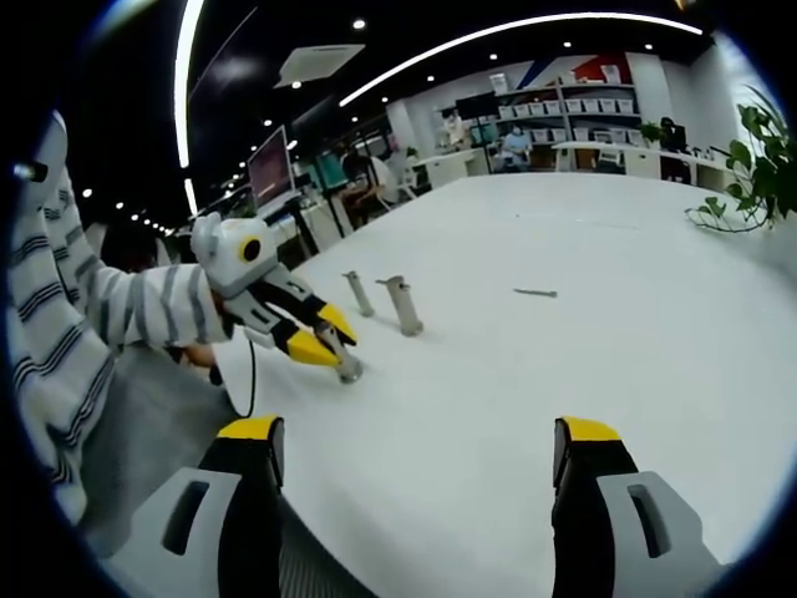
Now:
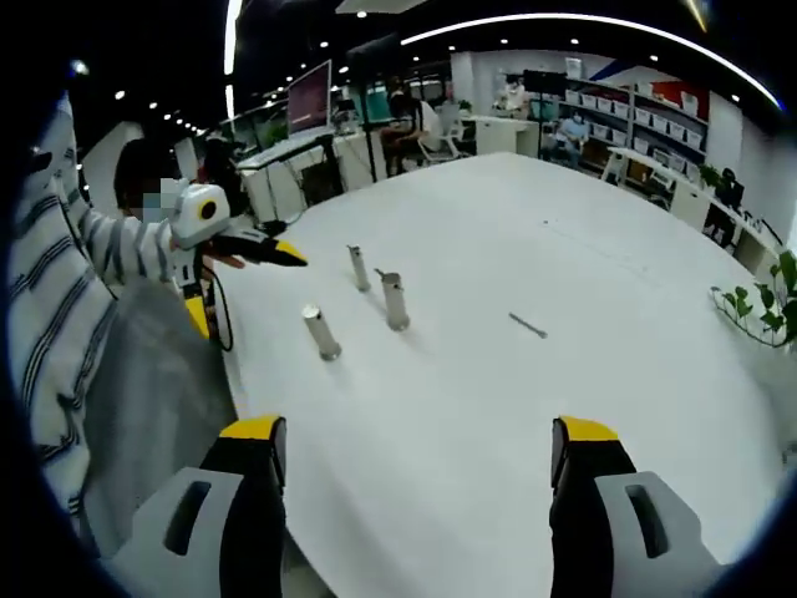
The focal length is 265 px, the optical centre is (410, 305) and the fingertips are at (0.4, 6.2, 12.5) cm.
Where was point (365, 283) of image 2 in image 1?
[368, 309]
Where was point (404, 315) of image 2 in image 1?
[416, 321]
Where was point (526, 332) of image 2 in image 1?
[535, 298]
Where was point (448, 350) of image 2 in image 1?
[468, 335]
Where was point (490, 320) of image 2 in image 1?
[498, 300]
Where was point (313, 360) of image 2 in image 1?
[334, 385]
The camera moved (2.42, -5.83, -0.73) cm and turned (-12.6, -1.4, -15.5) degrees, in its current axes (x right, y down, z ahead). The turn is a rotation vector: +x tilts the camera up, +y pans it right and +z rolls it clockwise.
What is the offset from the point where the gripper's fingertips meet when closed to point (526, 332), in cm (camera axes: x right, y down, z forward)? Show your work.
In image 1: (535, 298)
Lens distortion: small
Without the rotation = (535, 298) rotated by (12.6, 1.4, 15.5) degrees = (550, 275)
Disparity in y = 275 - 332 = -57 px
Pixels from centre = 275 - 305 = -30 px
Depth = (focal length * move down - pixels from centre * move ahead) / disparity = (265 * (-5.83) - (-30) * (-0.73)) / (-57) = (-1544.95 - 21.9) / (-57) = -1566.85 / (-57) = 27.5 cm
Right of the camera ≈ 12.8 cm
Down from the camera ≈ 3.0 cm
From the fingertips = (right, down, depth) - fingertips = (12.8, 3.0, 27.5) - (0.4, 6.2, 12.5) = (12.4, -3.2, 15.0) cm
Is that point where the fingertips would close? no
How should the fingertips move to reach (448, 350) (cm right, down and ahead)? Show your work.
In image 1: (468, 335)
Lens distortion: small
Without the rotation = (468, 335) rotated by (12.6, 1.4, 15.5) degrees = (472, 293)
Disparity in y = 293 - 350 = -57 px
Pixels from centre = 293 - 305 = -12 px
Depth = (focal length * move down - pixels from centre * move ahead) / disparity = (265 * (-5.83) - (-12) * (-0.73)) / (-57) = (-1544.95 - 8.76) / (-57) = -1553.71 / (-57) = 27.3 cm
Right of the camera ≈ 4.0 cm
Down from the camera ≈ 4.8 cm
From the fingertips = (right, down, depth) - fingertips = (4.0, 4.8, 27.3) - (0.4, 6.2, 12.5) = (3.6, -1.4, 14.8) cm
Is that point where the fingertips would close? no
